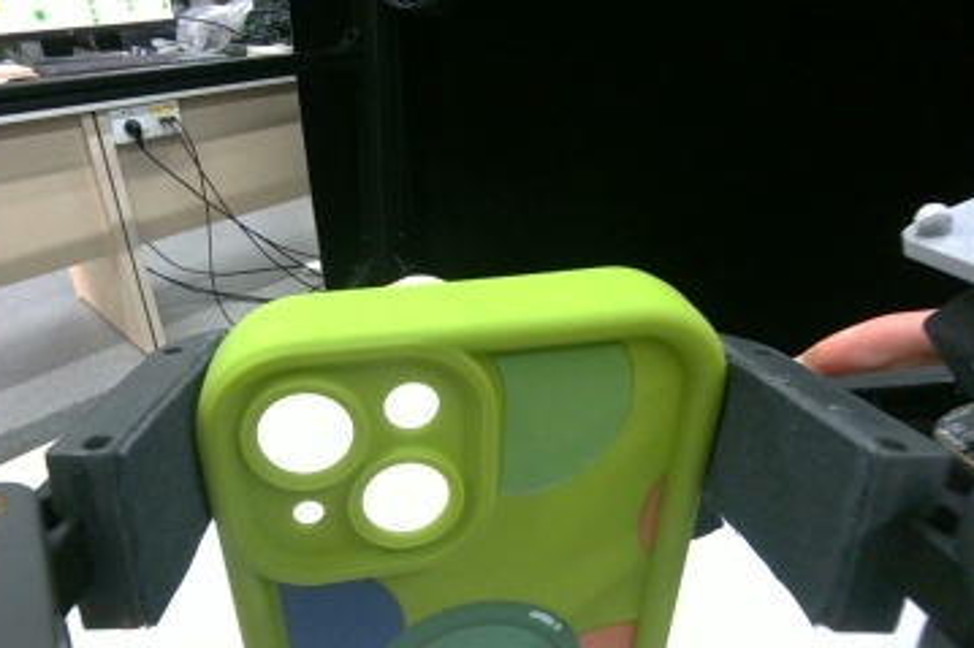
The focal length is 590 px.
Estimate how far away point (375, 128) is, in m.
1.300
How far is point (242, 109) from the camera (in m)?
1.581
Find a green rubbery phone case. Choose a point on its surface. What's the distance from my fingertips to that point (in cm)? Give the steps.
Where the fingertips would meet: at (458, 362), depth ≈ 11.4 cm
Green rubbery phone case: at (454, 427), depth ≈ 8.6 cm
Forward = object depth − fingertip depth = 8.6 − 11.4 = -2.8 cm
Right of the fingertips ≈ -0.3 cm
Down from the fingertips ≈ 0.8 cm
Total distance = √(forward² + right² + down²) = √((-2.8)² + (-0.3)² + 0.8²) = 2.9 cm
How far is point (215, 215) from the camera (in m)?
1.638
